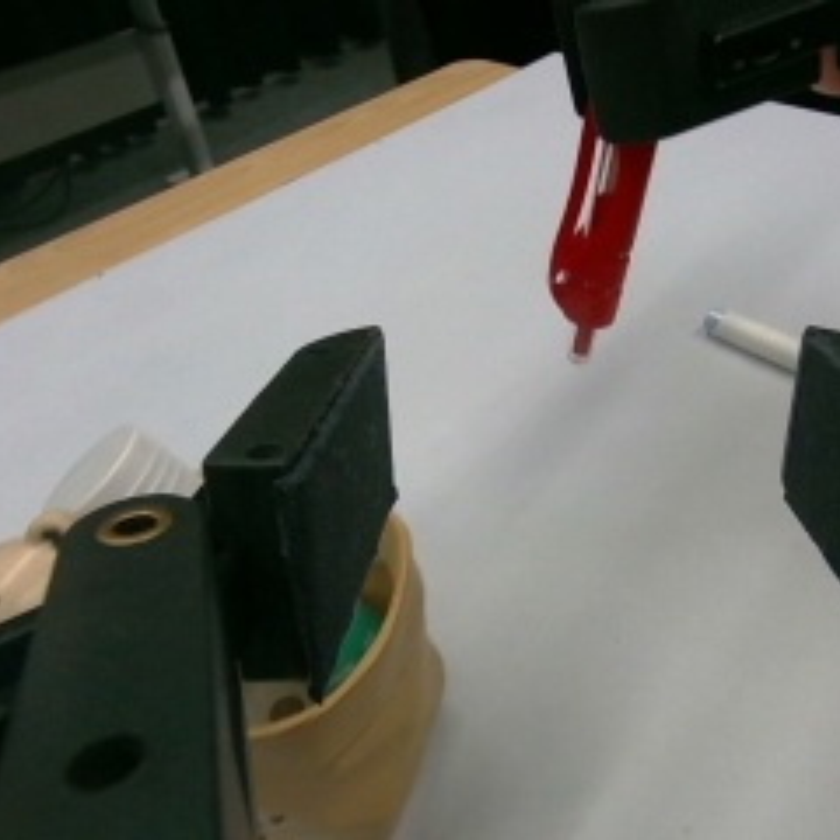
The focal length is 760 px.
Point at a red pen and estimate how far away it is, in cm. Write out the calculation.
Location: (586, 257)
Edges: (557, 231), (629, 248)
Size in pixels = √((629 - 557)² + (248 - 231)²) = 74 px
Actual size ≈ 1.5 cm
Depth = focal length × actual size / size in pixels = 760 × 1.5 / 74 = 15.4 cm
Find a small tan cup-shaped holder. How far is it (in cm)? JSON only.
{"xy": [334, 750], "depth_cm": 15.0}
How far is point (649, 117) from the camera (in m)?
0.128
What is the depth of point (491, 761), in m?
0.207
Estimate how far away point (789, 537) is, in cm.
25.8
